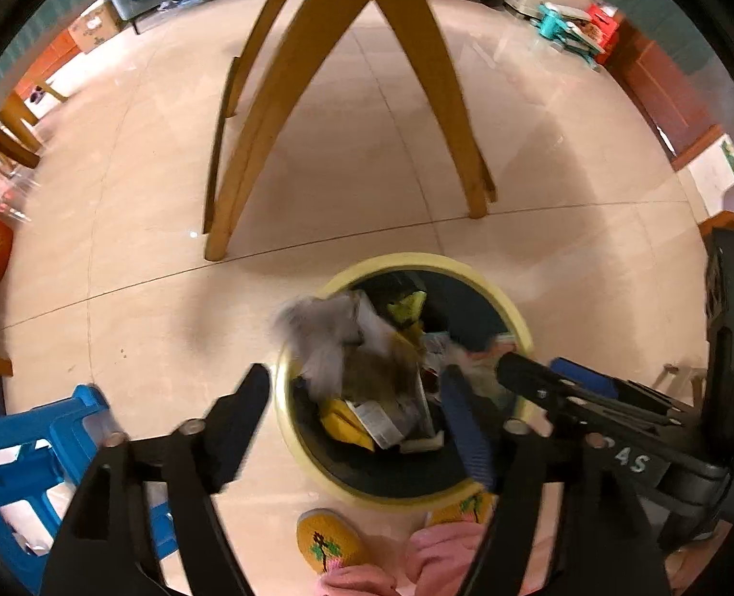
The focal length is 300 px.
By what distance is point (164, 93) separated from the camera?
19.39 inches

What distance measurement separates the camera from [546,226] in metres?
0.48

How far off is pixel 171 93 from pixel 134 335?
2.008ft

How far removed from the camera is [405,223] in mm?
456

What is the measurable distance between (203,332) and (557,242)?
632 mm

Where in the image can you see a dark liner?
(340, 463)

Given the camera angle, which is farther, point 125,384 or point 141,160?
point 141,160

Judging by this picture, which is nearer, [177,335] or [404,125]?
[177,335]

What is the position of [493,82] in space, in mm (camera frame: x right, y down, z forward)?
(330, -549, 557)

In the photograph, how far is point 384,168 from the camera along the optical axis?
47.7cm

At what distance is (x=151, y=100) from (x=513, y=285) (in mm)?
944

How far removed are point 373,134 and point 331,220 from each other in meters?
0.20

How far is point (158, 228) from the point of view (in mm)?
417

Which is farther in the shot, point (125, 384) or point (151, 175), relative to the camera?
point (151, 175)

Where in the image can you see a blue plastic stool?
(38,447)

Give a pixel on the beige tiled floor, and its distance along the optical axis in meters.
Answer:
(125, 298), 0.382 meters

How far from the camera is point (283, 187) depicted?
1.482 ft

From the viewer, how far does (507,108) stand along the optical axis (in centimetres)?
53.7

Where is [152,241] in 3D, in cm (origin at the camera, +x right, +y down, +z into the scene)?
(-37.3, -9.7, 41.1)

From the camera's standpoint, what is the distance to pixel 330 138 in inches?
18.97
